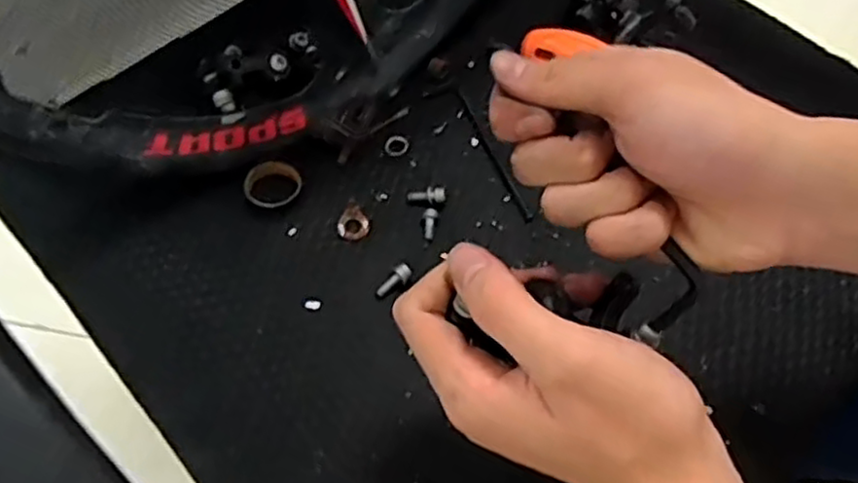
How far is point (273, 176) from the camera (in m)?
0.407
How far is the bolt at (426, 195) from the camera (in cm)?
41.6
